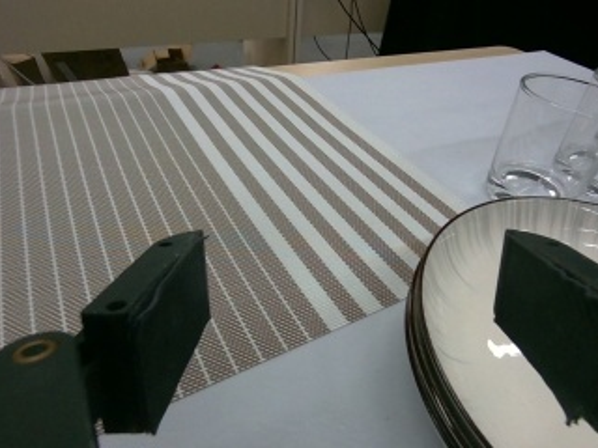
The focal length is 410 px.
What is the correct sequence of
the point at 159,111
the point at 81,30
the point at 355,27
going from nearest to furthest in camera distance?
the point at 159,111 < the point at 81,30 < the point at 355,27

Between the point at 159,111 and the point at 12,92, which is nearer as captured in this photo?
the point at 159,111

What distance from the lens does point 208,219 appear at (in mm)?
269

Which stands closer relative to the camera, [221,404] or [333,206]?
[221,404]

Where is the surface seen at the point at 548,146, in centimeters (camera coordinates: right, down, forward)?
(16.3, -5.1, 25.6)

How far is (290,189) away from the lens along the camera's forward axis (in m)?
0.299

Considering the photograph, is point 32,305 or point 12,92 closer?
point 32,305

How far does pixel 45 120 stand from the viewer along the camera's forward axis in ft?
1.178

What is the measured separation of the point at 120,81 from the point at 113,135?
0.174 metres

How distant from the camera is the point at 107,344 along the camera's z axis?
2.66 inches

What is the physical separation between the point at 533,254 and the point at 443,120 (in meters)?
0.369

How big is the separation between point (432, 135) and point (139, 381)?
0.366 m

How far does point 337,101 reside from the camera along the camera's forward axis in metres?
0.423

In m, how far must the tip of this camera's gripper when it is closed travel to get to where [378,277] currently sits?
0.130

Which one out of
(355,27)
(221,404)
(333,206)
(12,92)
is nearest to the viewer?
(221,404)

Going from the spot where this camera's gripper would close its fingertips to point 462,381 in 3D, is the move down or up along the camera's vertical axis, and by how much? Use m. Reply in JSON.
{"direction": "down", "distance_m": 0.058}

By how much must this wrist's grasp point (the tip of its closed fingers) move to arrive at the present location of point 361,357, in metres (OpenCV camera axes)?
(0.016, 0.058, 0.084)

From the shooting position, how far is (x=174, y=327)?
0.082m

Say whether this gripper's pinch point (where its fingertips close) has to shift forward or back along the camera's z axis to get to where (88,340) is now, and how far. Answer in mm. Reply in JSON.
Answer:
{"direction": "back", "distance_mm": 45}

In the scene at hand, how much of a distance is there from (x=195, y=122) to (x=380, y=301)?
24.3 centimetres

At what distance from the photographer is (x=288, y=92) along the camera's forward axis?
0.433 meters

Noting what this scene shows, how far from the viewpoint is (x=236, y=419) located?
6.78 inches

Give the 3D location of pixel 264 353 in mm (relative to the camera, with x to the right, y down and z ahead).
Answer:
(-16, 62, 196)

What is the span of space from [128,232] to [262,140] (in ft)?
0.474

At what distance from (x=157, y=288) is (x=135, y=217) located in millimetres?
207

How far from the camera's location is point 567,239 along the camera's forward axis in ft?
0.737

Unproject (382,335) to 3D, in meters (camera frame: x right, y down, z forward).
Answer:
(0.043, 0.058, 0.208)
